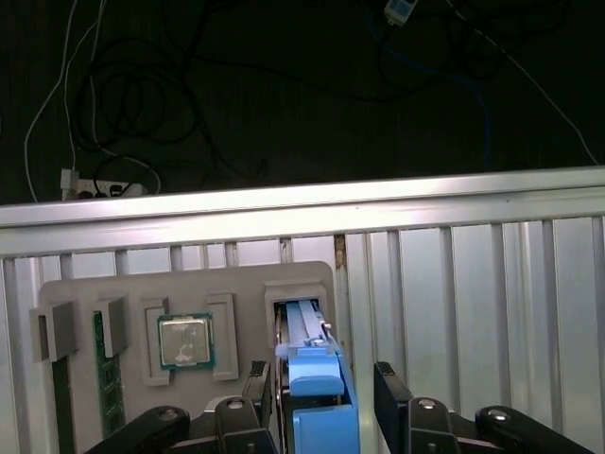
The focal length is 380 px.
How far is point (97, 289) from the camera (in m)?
0.26
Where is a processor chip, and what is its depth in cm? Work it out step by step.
Location: (185, 340)
Edges: (184, 315), (186, 367)
Size in the image = √((186 - 184)² + (367 - 315)²) = 52 px
Actual size ≈ 3.6 cm
Depth = focal length · actual size / size in the image = 380 · 3.6 / 52 = 26.3 cm
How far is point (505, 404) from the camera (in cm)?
28.3
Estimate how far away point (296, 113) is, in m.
1.09
